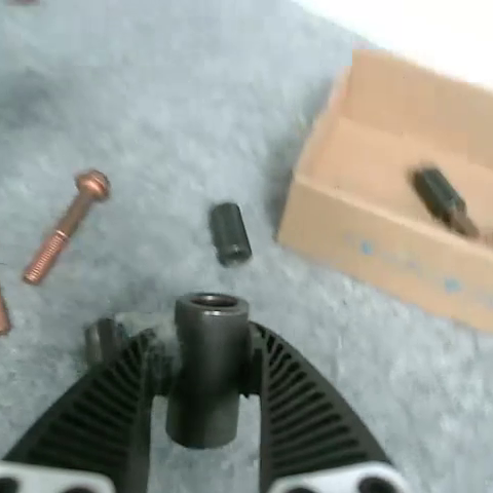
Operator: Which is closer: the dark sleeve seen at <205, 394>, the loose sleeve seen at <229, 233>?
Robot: The dark sleeve
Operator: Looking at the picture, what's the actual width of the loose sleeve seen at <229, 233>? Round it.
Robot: 2cm
